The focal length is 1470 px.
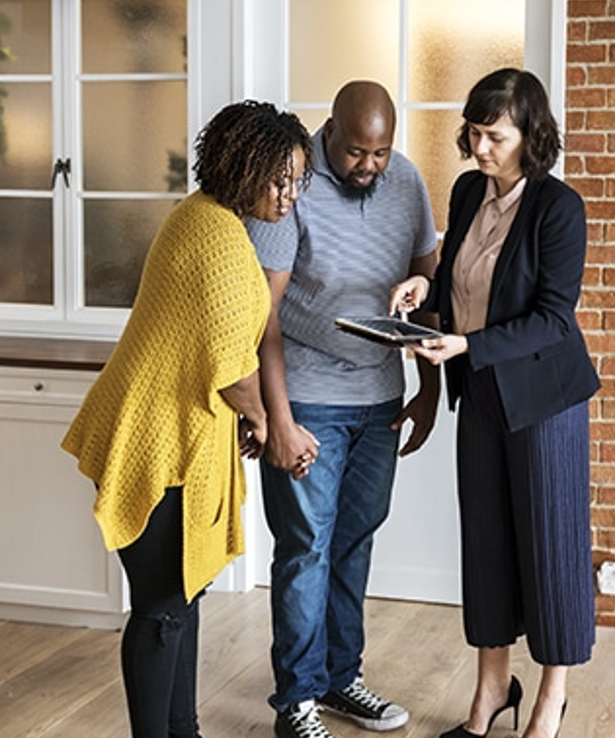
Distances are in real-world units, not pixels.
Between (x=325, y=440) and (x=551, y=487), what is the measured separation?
1.78 feet

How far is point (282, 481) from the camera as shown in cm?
349

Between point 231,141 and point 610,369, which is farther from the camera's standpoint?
point 610,369

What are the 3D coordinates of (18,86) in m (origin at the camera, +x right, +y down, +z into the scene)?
(-1.01, -0.99, 5.12)

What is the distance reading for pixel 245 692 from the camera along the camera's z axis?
402 centimetres

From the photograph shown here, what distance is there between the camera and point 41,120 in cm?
512

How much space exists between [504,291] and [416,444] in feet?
1.70

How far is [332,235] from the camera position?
345cm

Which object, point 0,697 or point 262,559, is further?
point 262,559

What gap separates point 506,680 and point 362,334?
1055 mm

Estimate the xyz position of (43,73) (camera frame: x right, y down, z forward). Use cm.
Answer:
(-92, -103, 508)

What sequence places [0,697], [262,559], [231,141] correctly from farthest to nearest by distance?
1. [262,559]
2. [0,697]
3. [231,141]

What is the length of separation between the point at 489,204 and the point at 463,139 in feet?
0.56

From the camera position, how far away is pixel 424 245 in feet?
11.8

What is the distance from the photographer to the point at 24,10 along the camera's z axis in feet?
16.7

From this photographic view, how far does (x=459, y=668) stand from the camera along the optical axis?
13.8ft

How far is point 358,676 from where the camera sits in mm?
3822

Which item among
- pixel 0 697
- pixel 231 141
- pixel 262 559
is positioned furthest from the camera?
pixel 262 559

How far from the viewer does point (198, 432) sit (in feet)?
9.84

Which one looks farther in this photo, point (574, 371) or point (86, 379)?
point (86, 379)

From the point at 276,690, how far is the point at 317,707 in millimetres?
143

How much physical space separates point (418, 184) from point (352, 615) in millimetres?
1107

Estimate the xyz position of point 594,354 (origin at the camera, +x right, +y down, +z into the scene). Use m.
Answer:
(0.88, -0.04, 4.49)
